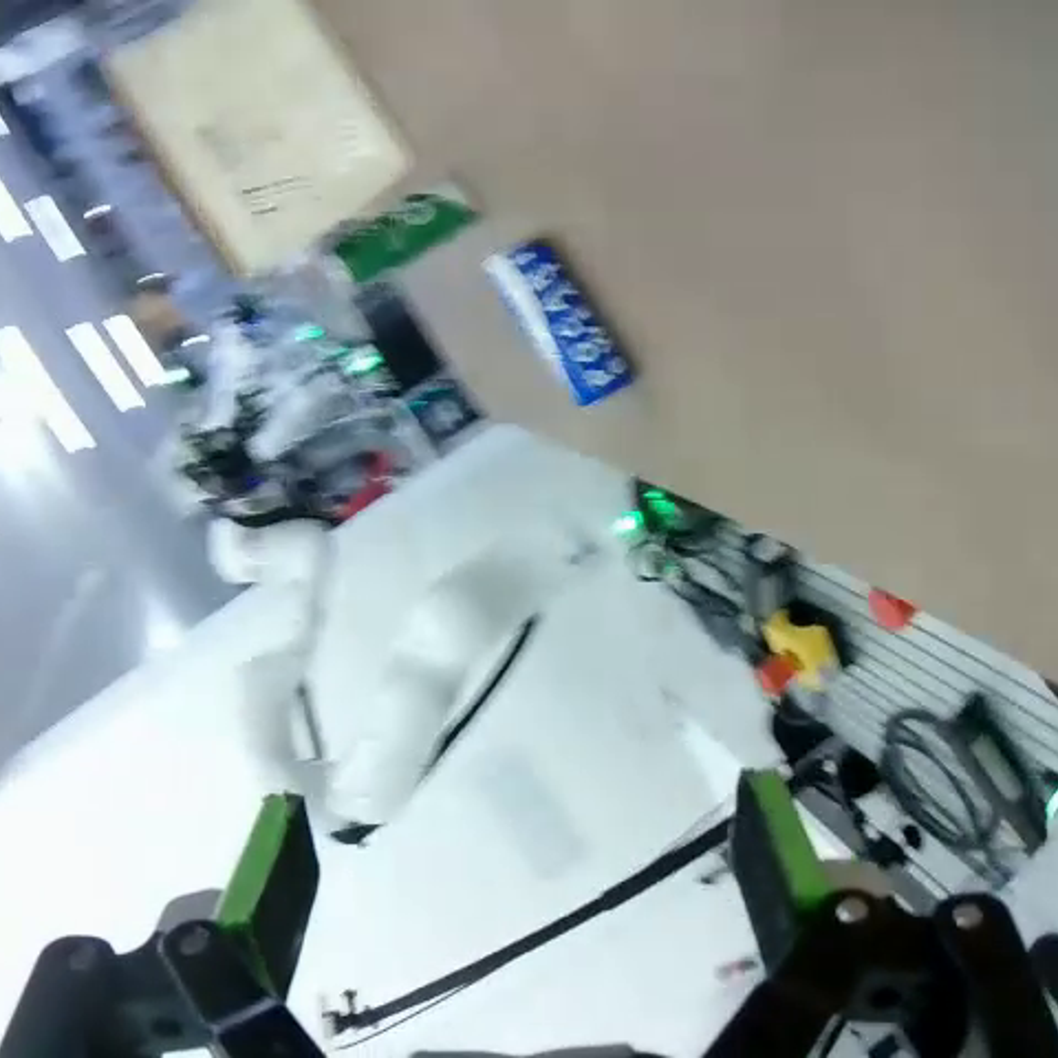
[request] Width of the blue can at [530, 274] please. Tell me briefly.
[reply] Measured across, the blue can at [530, 274] comes to 5.3 cm.
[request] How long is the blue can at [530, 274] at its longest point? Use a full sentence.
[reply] The longest side of the blue can at [530, 274] is approximately 13.3 cm.
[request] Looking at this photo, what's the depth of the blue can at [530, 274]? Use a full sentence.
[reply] The scene depth at the blue can at [530, 274] is 56.8 cm.
